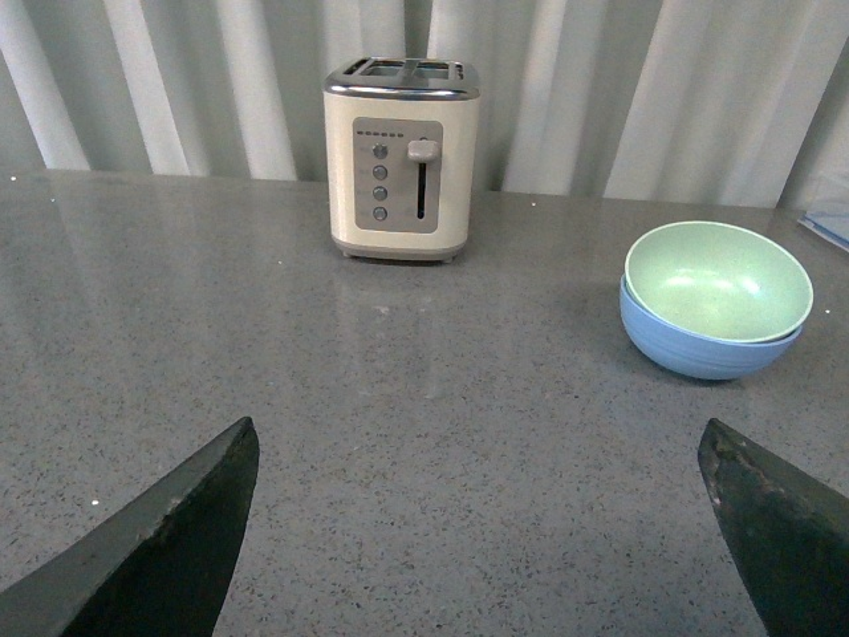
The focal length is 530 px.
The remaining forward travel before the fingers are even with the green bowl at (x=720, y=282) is 34 centimeters.
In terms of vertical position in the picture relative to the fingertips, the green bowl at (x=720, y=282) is further up.
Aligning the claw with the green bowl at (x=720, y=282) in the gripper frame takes 25 centimeters to the right and 13 centimeters down.
